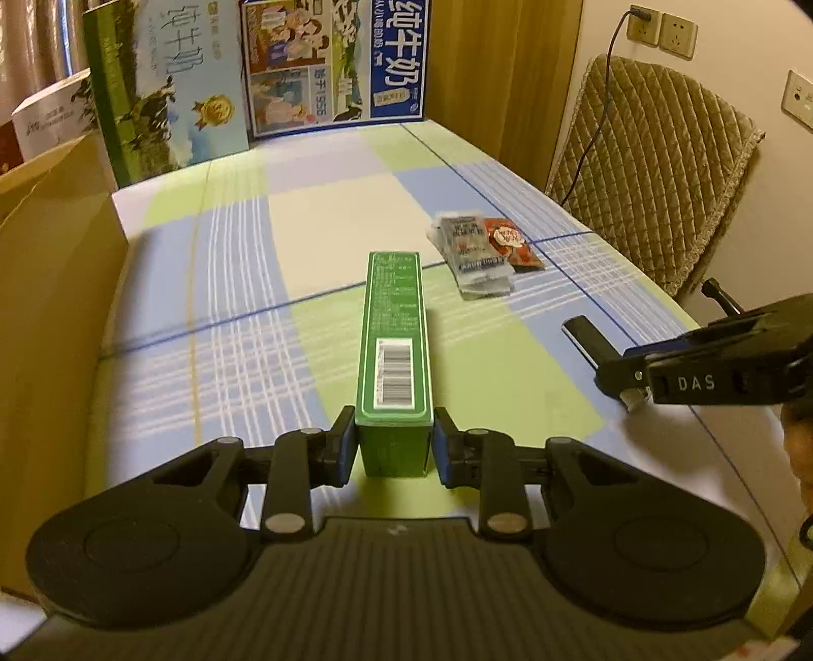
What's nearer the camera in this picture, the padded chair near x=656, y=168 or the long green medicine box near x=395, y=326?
the long green medicine box
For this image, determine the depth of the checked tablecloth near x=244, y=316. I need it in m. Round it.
0.26 m
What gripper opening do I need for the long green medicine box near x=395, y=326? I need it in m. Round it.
0.03 m
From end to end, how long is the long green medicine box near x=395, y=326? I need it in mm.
119 mm
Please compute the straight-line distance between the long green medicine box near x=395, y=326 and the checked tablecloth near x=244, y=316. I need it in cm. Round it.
14 cm
